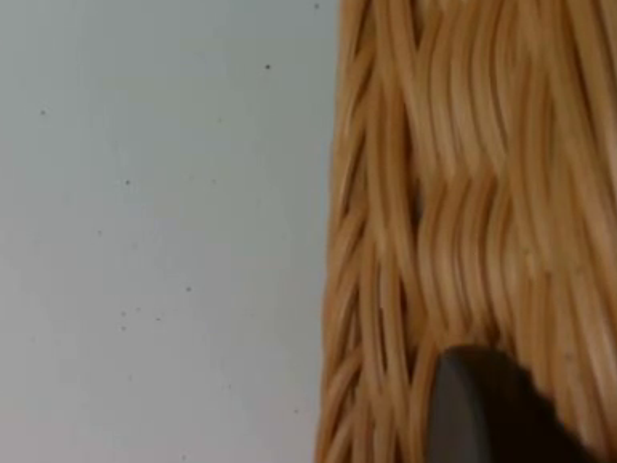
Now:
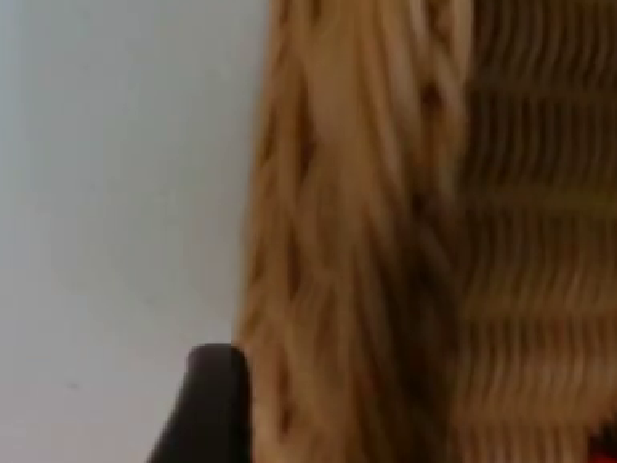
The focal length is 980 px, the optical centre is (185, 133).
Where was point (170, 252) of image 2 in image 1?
out of view
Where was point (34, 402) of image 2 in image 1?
out of view
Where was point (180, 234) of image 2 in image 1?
out of view
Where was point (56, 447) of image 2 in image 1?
out of view
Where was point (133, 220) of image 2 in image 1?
out of view
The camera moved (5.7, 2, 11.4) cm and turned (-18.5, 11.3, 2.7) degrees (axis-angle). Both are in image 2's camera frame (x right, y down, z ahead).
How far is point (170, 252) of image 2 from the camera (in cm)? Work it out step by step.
Same point in image 1: out of view, so can't triangulate
Depth by eye ≈ 18.7 cm
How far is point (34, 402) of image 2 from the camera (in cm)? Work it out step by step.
Same point in image 1: out of view, so can't triangulate
Depth by eye ≈ 17.5 cm
